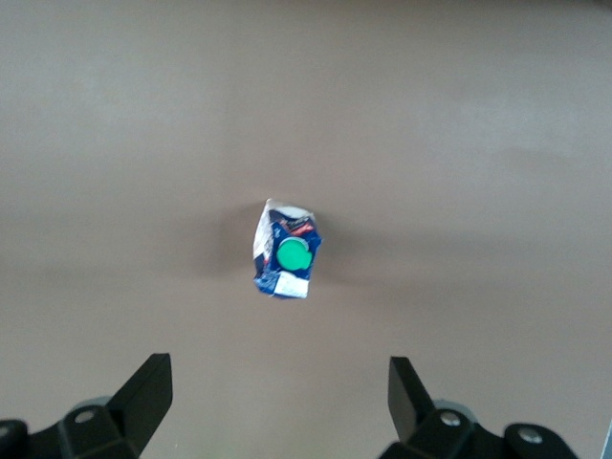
> What width must the gripper clear to close on the green cap? In m, please. Format: JSON
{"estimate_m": 0.037}
> What depth does the camera see the green cap at? In m, please. Format: JSON
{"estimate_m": 0.396}
